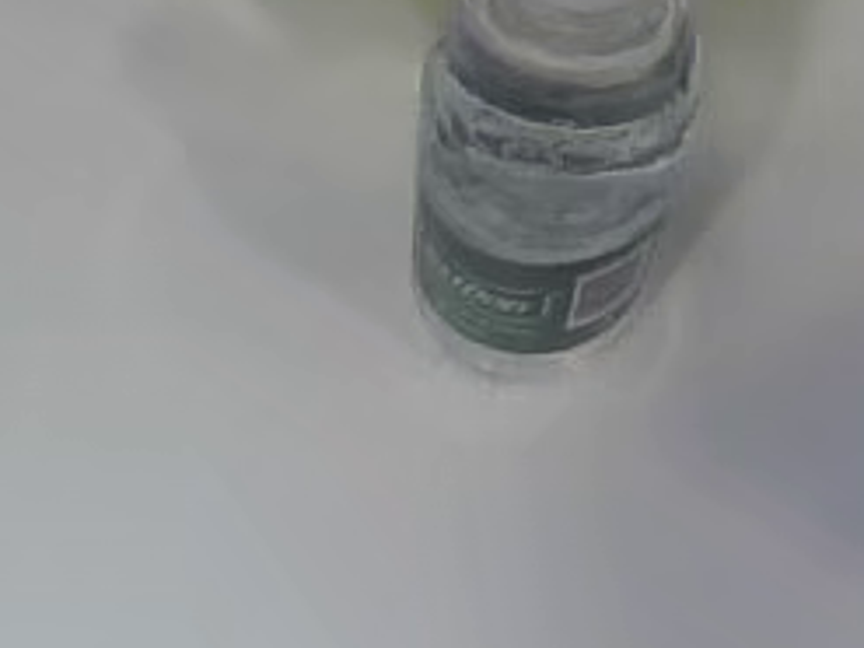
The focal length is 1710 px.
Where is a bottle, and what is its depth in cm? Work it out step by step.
Pixel: (561, 71)
Edge pixels: (423, 81), (696, 96)
Size in the image = sqrt((696 - 423)**2 + (96 - 81)**2) = 273 px
Physical size ~ 5.5 cm
Distance = focal length * physical size / size in the image = 1710 * 5.5 / 273 = 34.5 cm
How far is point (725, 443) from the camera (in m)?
0.45
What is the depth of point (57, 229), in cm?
48.8
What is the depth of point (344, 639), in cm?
44.7
